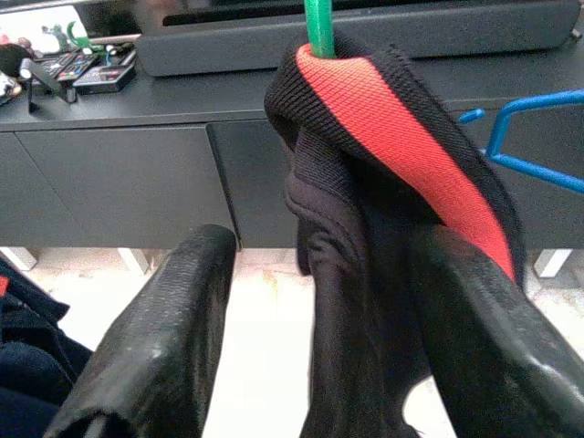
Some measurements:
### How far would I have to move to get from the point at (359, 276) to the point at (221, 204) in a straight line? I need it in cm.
67.2 cm

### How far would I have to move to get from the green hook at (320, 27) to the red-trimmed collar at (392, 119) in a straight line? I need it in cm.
2.3 cm

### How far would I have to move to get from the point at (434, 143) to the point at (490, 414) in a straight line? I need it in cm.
5.2 cm

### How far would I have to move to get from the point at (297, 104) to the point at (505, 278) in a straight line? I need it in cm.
5.6 cm

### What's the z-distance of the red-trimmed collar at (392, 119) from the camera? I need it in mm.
77 mm

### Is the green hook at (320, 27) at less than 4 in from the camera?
yes

